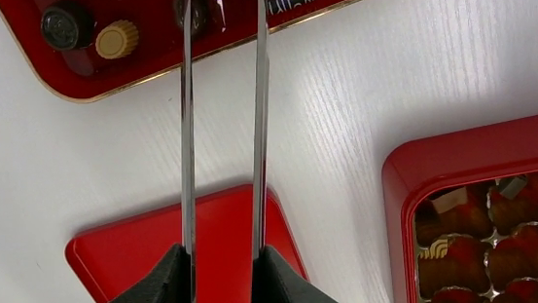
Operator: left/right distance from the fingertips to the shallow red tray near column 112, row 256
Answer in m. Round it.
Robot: Left 0.10 metres.
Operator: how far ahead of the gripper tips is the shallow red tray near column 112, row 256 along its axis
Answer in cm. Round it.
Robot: 9 centimetres.
